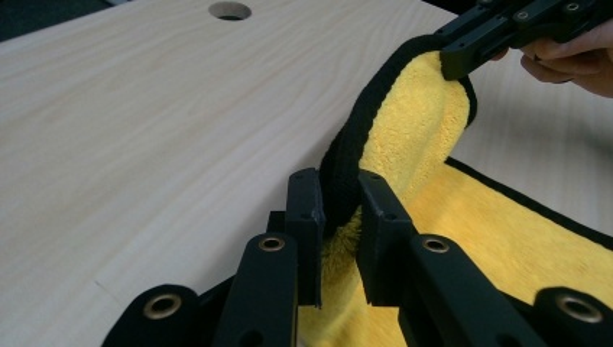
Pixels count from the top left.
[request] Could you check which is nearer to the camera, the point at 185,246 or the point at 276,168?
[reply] the point at 185,246
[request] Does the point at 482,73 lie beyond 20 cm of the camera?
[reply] yes
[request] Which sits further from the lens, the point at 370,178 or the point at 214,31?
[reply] the point at 214,31
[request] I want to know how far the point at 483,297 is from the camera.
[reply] 6 cm
